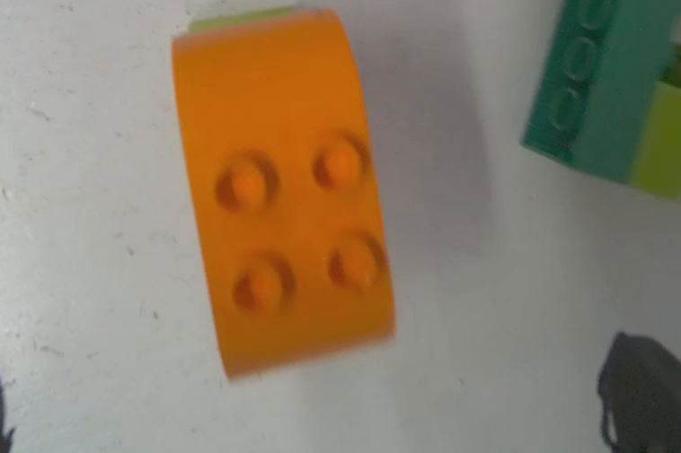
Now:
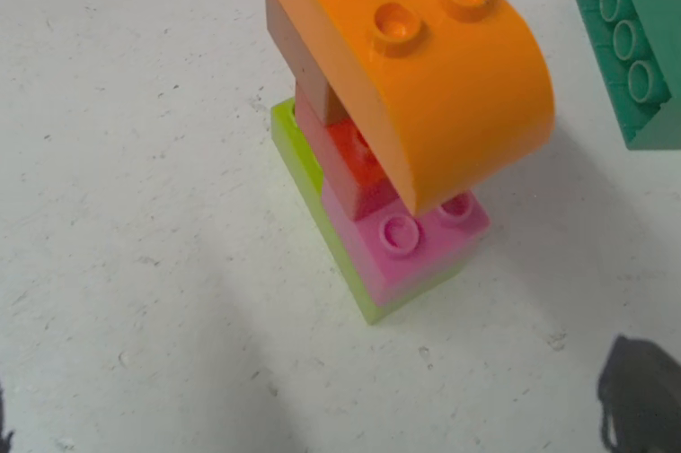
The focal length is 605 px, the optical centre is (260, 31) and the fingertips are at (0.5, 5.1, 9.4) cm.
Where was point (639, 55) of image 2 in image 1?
[580, 82]
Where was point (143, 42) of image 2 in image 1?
out of view
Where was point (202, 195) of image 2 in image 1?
[105, 64]
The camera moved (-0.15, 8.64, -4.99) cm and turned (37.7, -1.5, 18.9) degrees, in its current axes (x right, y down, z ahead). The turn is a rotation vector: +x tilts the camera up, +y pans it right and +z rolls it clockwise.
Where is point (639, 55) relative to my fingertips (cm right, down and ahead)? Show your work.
Match in image 1: (580, 82)
Lens distortion: small
With the camera's turn undone = (580, 82) rotated by (-37.7, 1.5, -18.9) degrees = (764, 413)
Disparity in y = 413 - 55 = 358 px
Pixels from centre = 413 - 31 = 382 px
Depth = (focal length · move down - pixels from centre · move ahead) / disparity = (605 · 8.64 - 382 · (-4.99)) / 358 = (5227.2 - (-1906.18)) / 358 = 7133.38 / 358 = 19.9 cm
Right of the camera = (x - centre x) · depth / focal length = (639 - 260) · 19.9 / 605 = 12.5 cm
Down from the camera = (y - centre y) · depth / focal length = (55 - 31) · 19.9 / 605 = 0.8 cm
From the fingertips = (right, down, depth) - fingertips = (12.5, 0.8, 19.9) - (0.5, 5.1, 9.4) = (12.0, -4.3, 10.5) cm
Between the fingers? no
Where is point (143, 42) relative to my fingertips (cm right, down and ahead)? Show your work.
Match in image 1: out of view, so can't triangulate
Depth by eye ≈ 22.1 cm
Right of the camera = (x - centre x) · depth / focal length = (143 - 260) · 22.1 / 605 = -4.3 cm
Down from the camera = (y - centre y) · depth / focal length = (42 - 31) · 22.1 / 605 = 0.4 cm
From the fingertips = (right, down, depth) - fingertips = (-4.3, 0.4, 22.1) - (0.5, 5.1, 9.4) = (-4.8, -4.7, 12.7) cm
Between the fingers? no
